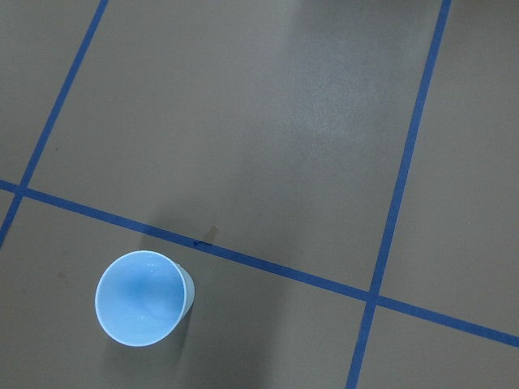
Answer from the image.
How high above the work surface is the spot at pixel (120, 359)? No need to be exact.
0 mm.
